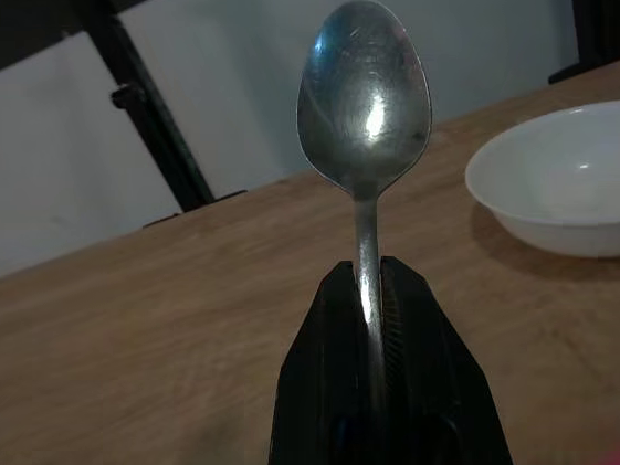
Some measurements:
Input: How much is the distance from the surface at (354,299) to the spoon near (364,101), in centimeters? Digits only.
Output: 5.8
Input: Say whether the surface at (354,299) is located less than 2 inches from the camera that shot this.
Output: no
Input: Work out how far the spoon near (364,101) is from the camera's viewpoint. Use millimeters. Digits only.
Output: 118
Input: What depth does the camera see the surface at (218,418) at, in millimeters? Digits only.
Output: 288
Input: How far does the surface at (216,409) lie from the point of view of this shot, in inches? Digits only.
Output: 11.6
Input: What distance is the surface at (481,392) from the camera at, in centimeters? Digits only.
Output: 6.9
